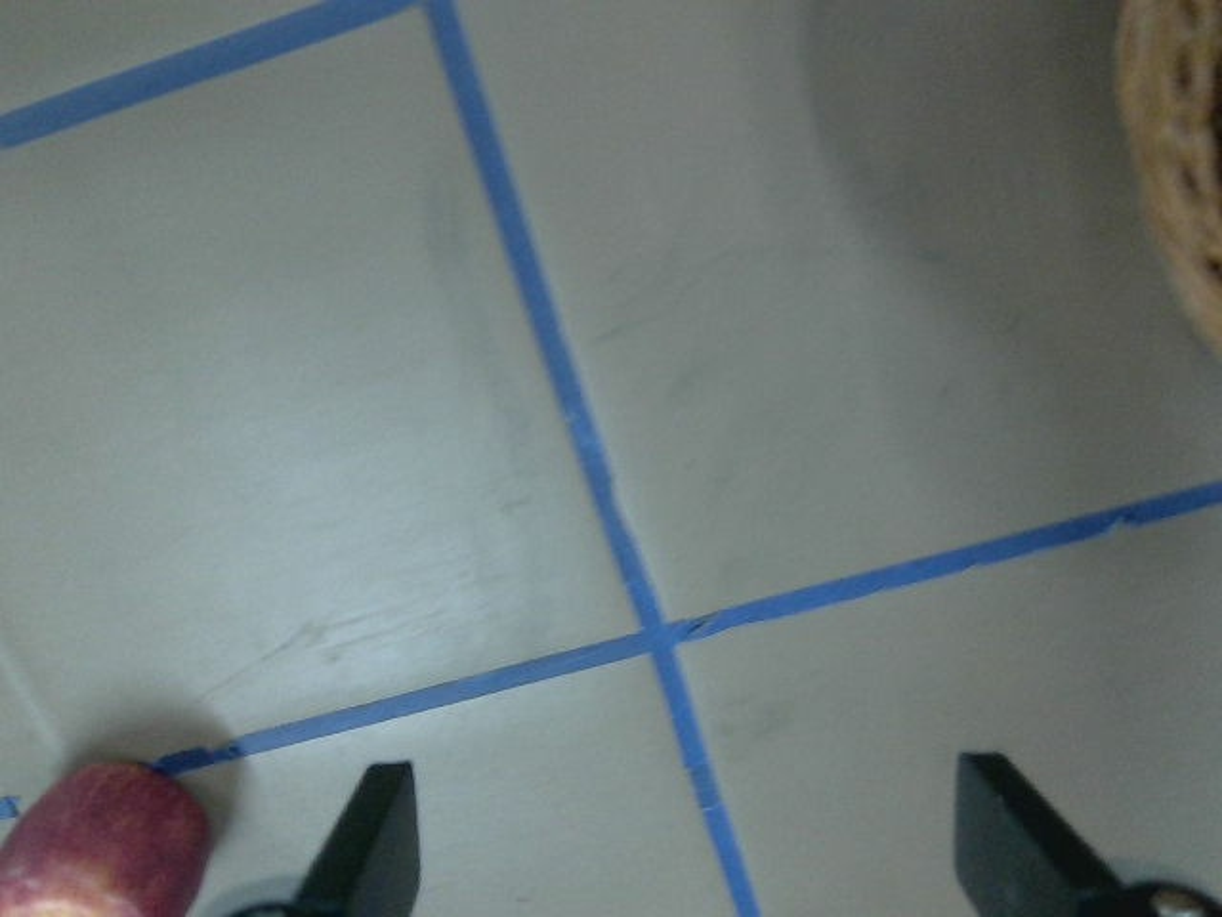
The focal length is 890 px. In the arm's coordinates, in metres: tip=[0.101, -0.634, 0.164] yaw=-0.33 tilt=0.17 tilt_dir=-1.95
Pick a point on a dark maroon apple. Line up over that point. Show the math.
Dark maroon apple: at (111, 845)
Where the gripper would land: (652, 492)
Offset right in the picture: about -0.198 m
Offset up in the picture: about -0.120 m
Picture right, in the arm's axes = (cos(yaw), sin(yaw)) = (cos(-0.33), sin(-0.33)) = (0.946, -0.324)
Picture up, in the arm's axes = (-sin(yaw), cos(yaw)) = (0.324, 0.946)
Move = offset right * picture right + offset up * picture up = -0.198 * (0.946, -0.324) + (-0.120) * (0.324, 0.946) = (-0.226, -0.049) m
Target = tip + move = (0.101, -0.634) + (-0.226, -0.049) = (-0.125, -0.683) m
Distance to move = sqrt((-0.226)^2 + (-0.049)^2) = 0.231 m
Lined up before the move (within 0.02 m)? 0.231 >= 0.02, so no
